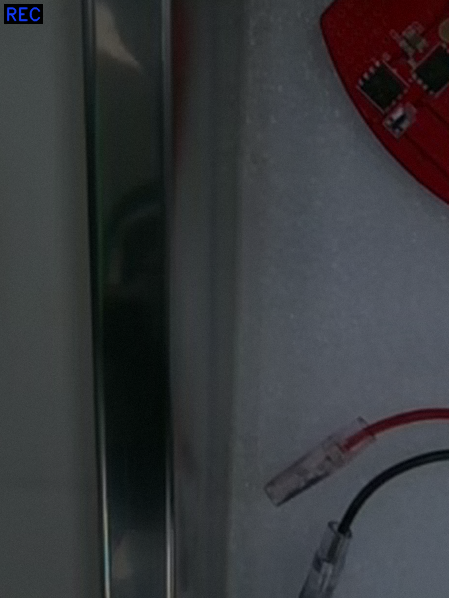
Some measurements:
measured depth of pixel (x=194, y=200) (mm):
118
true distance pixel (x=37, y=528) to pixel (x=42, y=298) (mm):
49
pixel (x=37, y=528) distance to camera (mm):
155
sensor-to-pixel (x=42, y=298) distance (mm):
142
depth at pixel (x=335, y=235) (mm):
133
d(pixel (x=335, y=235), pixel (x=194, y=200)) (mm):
28
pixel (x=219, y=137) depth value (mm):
128
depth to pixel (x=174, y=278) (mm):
111
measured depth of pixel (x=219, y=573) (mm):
148
